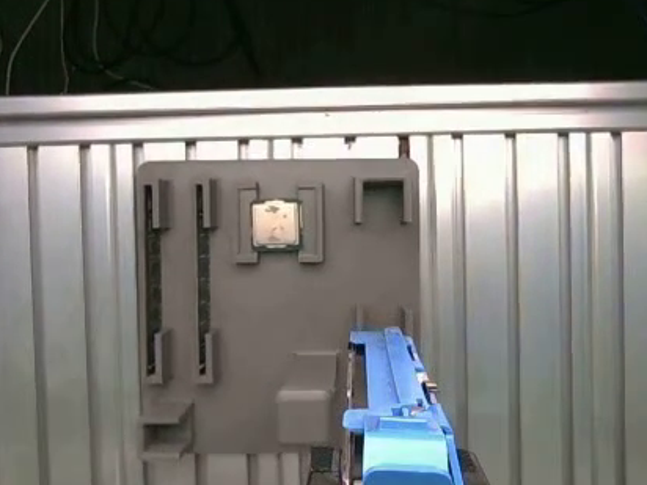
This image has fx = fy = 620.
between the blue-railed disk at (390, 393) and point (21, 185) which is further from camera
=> point (21, 185)
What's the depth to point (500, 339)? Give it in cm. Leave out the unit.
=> 46.4
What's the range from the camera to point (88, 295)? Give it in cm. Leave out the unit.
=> 48.1
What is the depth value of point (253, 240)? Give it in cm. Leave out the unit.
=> 45.2
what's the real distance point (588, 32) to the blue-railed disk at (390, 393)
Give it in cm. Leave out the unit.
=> 133.1
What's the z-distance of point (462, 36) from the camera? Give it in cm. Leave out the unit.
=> 129.0
